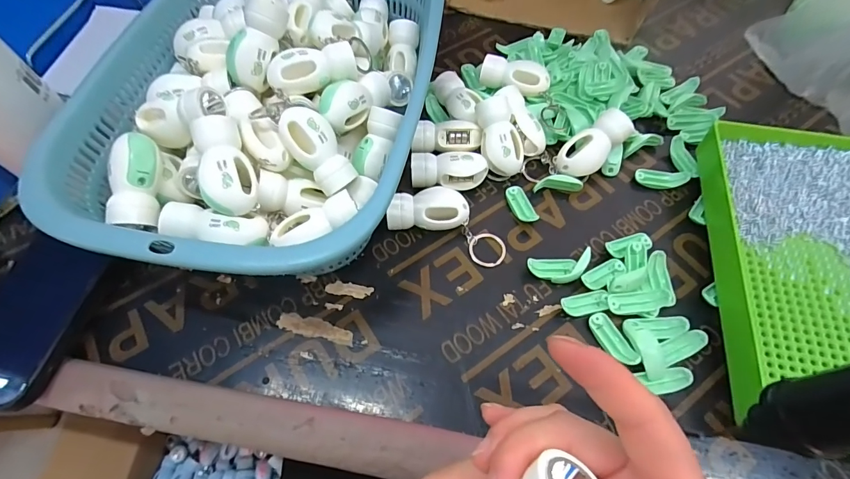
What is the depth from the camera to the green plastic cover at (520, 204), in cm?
34.6
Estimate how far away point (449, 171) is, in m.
0.339
